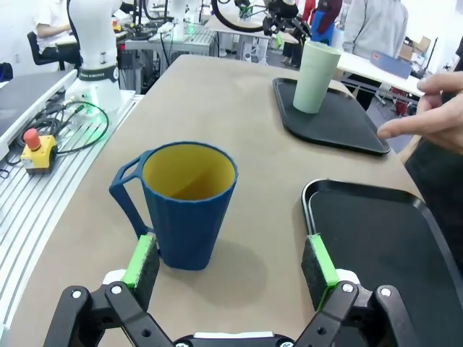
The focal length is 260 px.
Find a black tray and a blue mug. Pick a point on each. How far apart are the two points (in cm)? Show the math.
Black tray: at (380, 233), depth ≈ 33.7 cm
Blue mug: at (189, 178), depth ≈ 24.9 cm
Difference in the image plane ≈ 27.1 cm
Depth difference = 33.7 − 24.9 = 8.8 cm
Straight-line distance = √(difference in the image plane² + depth difference²) = √(27.1² + 8.8²) = 28.5 cm
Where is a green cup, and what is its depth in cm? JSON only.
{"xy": [320, 58], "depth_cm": 50.6}
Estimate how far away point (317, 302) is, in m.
0.103
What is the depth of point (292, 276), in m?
0.277
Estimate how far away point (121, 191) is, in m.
0.213
